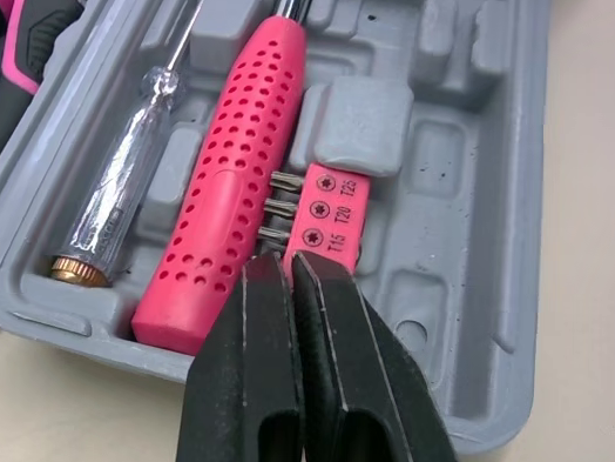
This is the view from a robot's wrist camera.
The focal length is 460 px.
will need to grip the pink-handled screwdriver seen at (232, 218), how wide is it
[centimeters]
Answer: 2.0 cm
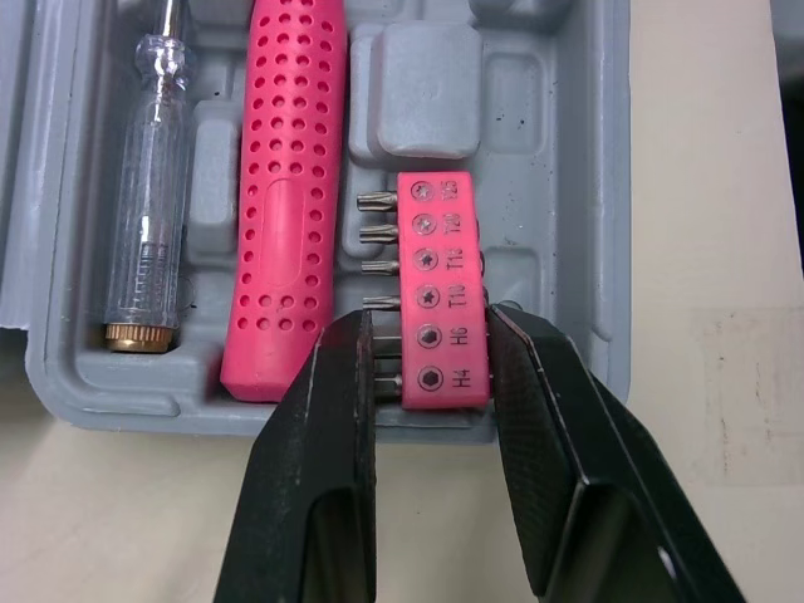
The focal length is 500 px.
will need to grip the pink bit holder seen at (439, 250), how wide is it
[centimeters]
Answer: 1.6 cm
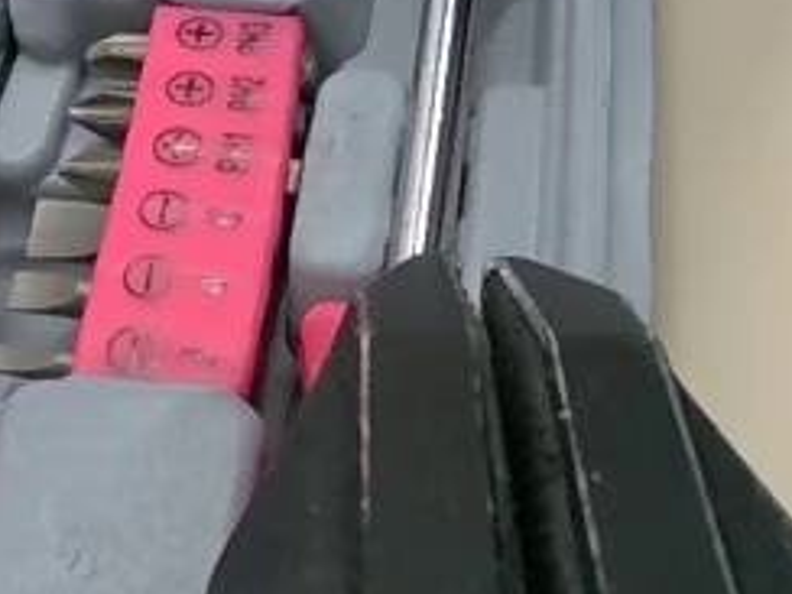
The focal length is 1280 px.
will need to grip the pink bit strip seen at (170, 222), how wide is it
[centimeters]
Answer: 1.6 cm
